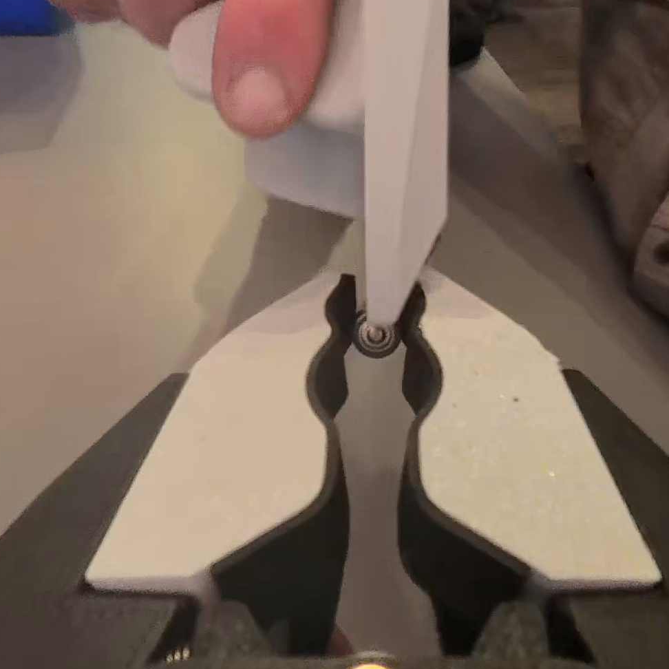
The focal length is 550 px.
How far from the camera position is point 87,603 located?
64 millimetres

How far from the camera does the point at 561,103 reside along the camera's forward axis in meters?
1.877

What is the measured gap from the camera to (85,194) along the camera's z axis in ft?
1.054

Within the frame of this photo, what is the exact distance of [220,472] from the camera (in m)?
0.077

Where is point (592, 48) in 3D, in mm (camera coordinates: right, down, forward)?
(158, -174, 320)

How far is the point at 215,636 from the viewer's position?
0.059 meters

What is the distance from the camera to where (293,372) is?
9.4cm

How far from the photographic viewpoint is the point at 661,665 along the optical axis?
0.177 ft

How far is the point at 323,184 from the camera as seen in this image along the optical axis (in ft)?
0.579

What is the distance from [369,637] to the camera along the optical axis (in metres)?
0.213
